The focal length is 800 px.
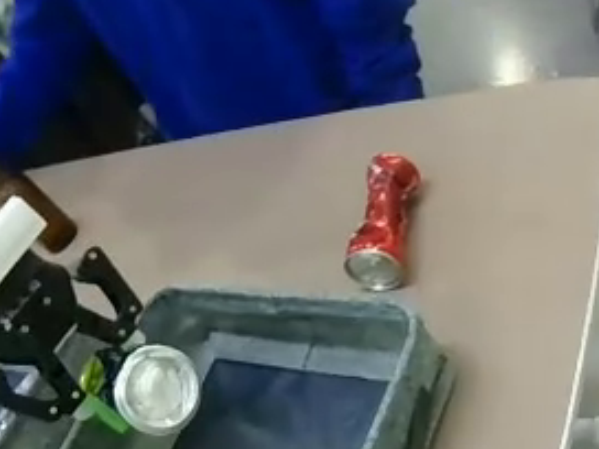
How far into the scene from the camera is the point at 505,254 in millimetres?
668

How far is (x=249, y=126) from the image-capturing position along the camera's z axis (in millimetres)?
1044

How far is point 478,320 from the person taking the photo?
2.086ft

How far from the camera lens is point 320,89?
0.99m

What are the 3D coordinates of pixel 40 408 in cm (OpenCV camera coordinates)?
(-17.5, 12.3, 51.1)

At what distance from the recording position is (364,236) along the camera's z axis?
694 millimetres

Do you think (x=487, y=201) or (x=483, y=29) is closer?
(x=487, y=201)

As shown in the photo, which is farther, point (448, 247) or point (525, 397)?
point (448, 247)

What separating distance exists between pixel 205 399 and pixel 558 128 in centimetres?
41.8

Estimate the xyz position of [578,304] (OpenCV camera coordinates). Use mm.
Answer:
(219, 59, 600)

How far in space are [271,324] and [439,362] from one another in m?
0.16

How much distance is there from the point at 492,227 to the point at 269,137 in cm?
34.9

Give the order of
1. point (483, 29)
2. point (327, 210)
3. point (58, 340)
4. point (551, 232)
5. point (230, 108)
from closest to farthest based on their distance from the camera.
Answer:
point (58, 340) → point (551, 232) → point (327, 210) → point (230, 108) → point (483, 29)

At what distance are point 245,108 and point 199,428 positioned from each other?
46.9cm

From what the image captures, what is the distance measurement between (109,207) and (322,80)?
32.6cm

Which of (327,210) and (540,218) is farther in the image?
(327,210)

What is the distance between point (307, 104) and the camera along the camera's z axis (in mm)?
1009

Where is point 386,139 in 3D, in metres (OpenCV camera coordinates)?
(0.093, -0.091, 0.848)

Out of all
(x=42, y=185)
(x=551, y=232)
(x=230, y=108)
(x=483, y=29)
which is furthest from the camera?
(x=483, y=29)

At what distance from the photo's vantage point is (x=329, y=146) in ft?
2.92

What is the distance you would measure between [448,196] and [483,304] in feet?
0.45

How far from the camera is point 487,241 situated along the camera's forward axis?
0.69 metres

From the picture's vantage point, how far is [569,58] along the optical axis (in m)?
2.25
